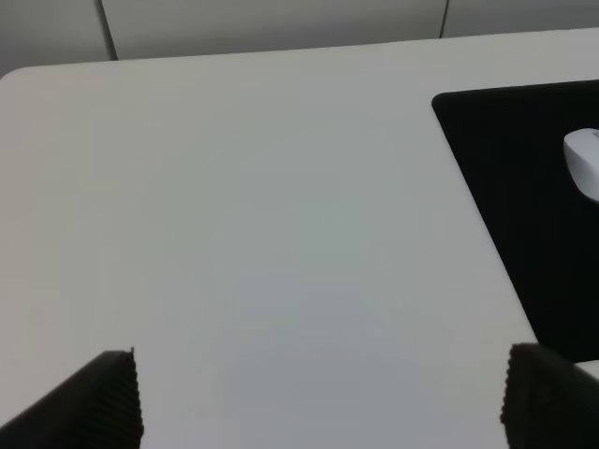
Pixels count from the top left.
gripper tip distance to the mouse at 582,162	42.9 centimeters
